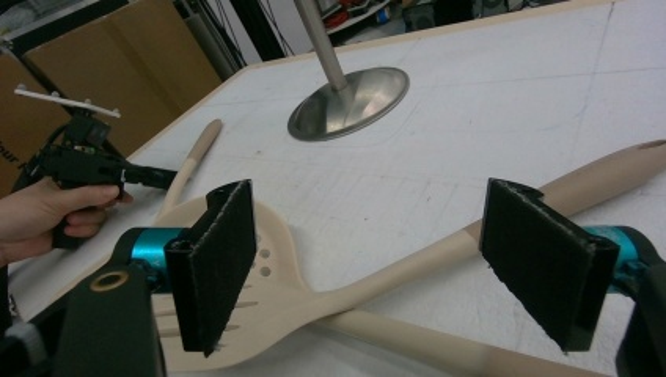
Q: Is the point at (294, 195) nearer to the camera than the point at (365, 341), or the other way round?
A: point at (365, 341)
Q: Estimate the real-world distance between the slotted turner @ (377, 278) and the point at (572, 330). [centimetres] Number only.
A: 11.1
Q: What's nearer the camera in this picture, the point at (437, 193) or the slotted turner @ (377, 278)?
A: slotted turner @ (377, 278)
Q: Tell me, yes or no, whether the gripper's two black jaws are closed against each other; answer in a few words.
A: No, they are apart.
Q: Distance of the point at (486, 357) from the lens (centimetres)? Number only.
A: 12.9
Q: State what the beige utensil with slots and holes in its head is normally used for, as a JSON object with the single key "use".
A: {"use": "lifting, turning or draining food while cooking"}
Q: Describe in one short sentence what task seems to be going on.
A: Someone seems to be using hand-held grippers to pick up or arrange beige kitchen utensils on a white table.
